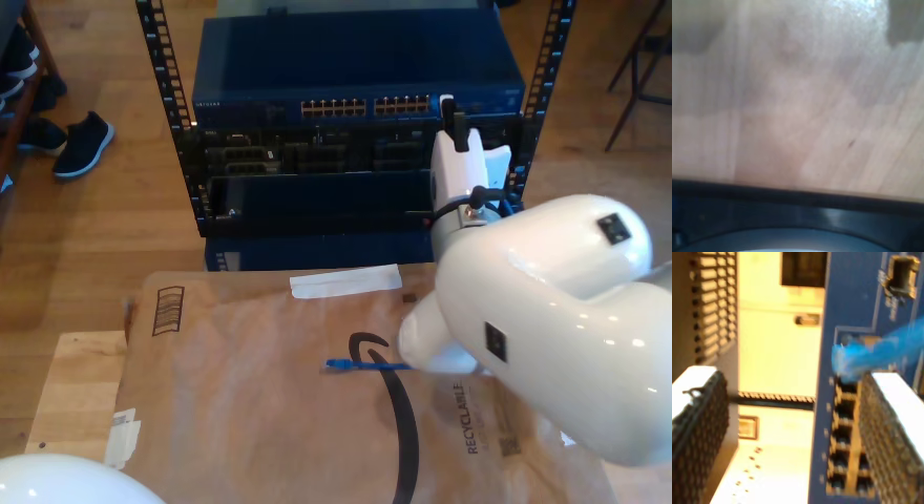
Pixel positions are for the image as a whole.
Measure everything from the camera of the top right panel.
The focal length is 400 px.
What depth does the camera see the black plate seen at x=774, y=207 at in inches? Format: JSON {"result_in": 5.4}
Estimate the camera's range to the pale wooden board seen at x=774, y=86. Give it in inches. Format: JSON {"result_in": 4.3}
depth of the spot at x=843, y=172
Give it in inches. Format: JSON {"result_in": 5.3}
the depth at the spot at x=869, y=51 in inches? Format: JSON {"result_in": 4.1}
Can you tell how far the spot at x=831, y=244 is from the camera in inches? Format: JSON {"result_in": 5.4}
